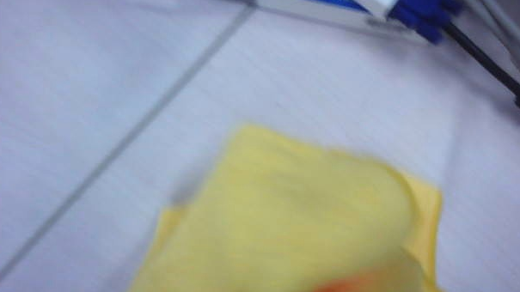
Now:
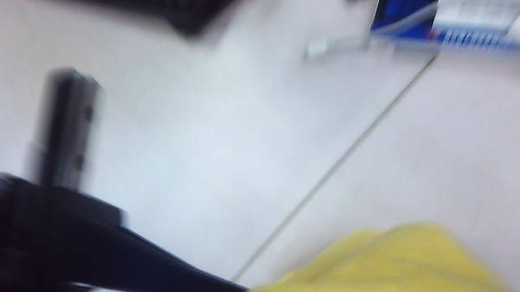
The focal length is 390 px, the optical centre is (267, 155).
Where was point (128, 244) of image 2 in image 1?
moved
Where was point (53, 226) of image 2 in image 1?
moved
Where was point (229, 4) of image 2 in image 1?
out of view
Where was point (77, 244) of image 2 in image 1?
moved
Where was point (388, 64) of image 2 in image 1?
[194, 11]
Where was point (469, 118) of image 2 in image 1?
[290, 92]
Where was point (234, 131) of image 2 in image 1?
out of view
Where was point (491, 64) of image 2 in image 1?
[317, 25]
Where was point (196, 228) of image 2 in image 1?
out of view
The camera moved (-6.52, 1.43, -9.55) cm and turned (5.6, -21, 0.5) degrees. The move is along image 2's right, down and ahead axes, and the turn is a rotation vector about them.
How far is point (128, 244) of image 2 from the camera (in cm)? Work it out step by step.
In image 1: it moved, so can't triangulate
Estimated depth: about 13.3 cm
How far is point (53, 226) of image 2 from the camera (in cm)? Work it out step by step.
In image 1: it moved, so can't triangulate
Estimated depth: about 12.7 cm
